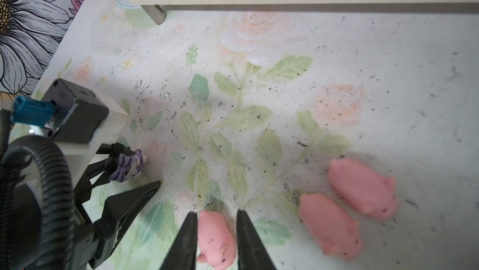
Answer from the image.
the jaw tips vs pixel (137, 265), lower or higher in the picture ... higher
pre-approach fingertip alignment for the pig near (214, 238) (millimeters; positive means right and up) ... 0, -77
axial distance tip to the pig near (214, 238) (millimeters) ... 39
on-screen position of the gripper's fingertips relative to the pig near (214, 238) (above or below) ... above
